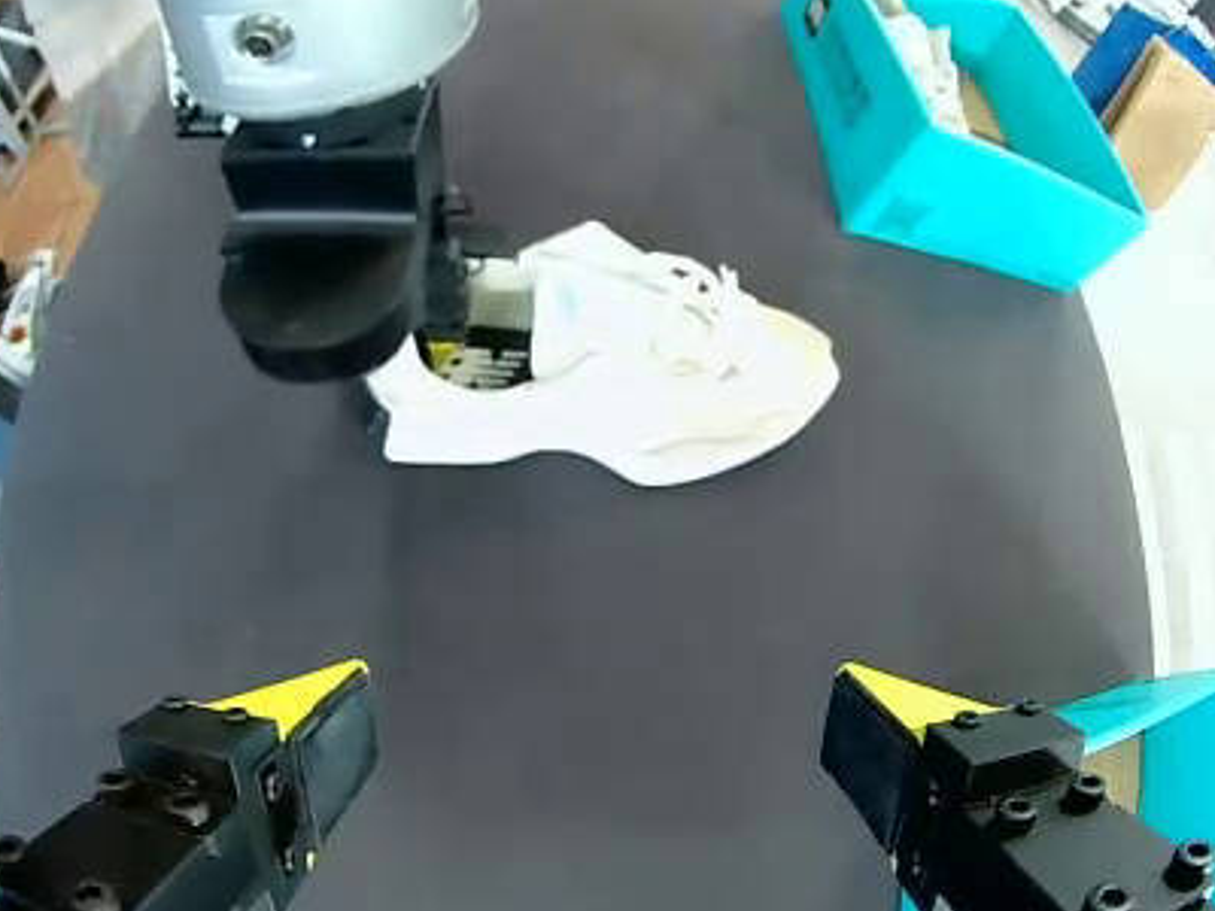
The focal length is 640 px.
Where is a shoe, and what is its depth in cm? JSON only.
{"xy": [666, 378], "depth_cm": 32.8}
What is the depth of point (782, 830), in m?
0.333
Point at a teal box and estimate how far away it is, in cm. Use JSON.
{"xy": [1037, 211], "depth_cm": 43.5}
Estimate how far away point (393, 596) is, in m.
0.345
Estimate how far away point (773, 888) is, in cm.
31.9
